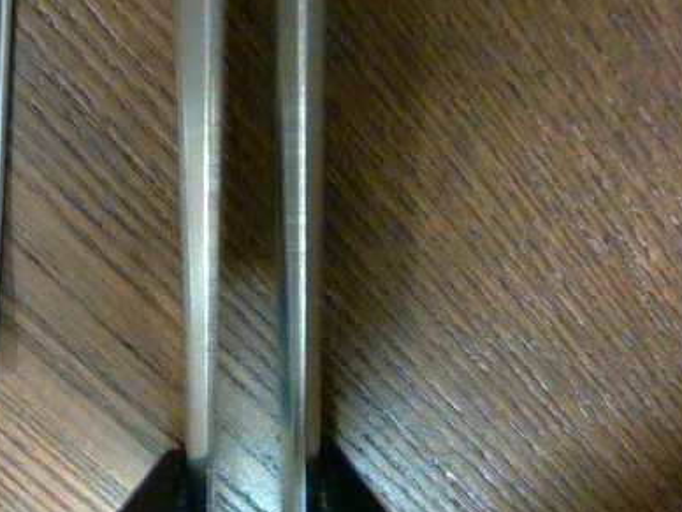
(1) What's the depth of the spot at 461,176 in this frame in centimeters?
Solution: 9.0 cm
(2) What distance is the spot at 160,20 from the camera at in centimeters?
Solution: 7.7 cm
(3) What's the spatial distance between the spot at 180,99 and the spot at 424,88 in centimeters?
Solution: 3.5 cm
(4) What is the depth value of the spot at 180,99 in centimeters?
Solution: 7.9 cm
